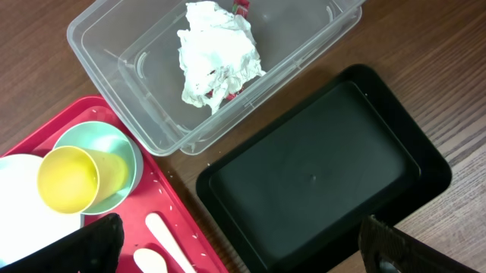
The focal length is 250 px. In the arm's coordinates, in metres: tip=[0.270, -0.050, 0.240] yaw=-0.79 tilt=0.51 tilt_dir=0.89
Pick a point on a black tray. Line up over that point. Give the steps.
Black tray: pixel (319, 182)
Spot straight below the gripper: (251, 174)
Error right in the picture ~ 0.092 m
Error up in the picture ~ -0.009 m
Picture right, in the arm's axes = (cos(yaw), sin(yaw)) = (cos(-0.79), sin(-0.79)) = (0.704, -0.710)
Picture up, in the arm's axes = (-sin(yaw), cos(yaw)) = (0.710, 0.704)
Move = error right * picture right + error up * picture up = 0.092 * (0.704, -0.710) + (-0.009) * (0.710, 0.704) = (0.058, -0.072) m
New position = tip + move = (0.270, -0.050) + (0.058, -0.072) = (0.328, -0.122) m
Length of the move = sqrt(0.058**2 + (-0.072)**2) = 0.092 m
Already lined up (within 0.02 m)? 0.092 >= 0.02, so no
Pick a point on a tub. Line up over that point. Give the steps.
Tub: pixel (121, 61)
Spot straight below the gripper: (251, 174)
Error right in the picture ~ -0.190 m
Error up in the picture ~ 0.162 m
Picture right, in the arm's axes = (cos(yaw), sin(yaw)) = (cos(-0.79), sin(-0.79)) = (0.704, -0.710)
Picture up, in the arm's axes = (-sin(yaw), cos(yaw)) = (0.710, 0.704)
Move = error right * picture right + error up * picture up = -0.190 * (0.704, -0.710) + 0.162 * (0.710, 0.704) = (-0.019, 0.249) m
New position = tip + move = (0.270, -0.050) + (-0.019, 0.249) = (0.251, 0.199) m
Length of the move = sqrt((-0.019)**2 + 0.249**2) = 0.250 m
Already lined up (within 0.02 m)? 0.250 >= 0.02, so no
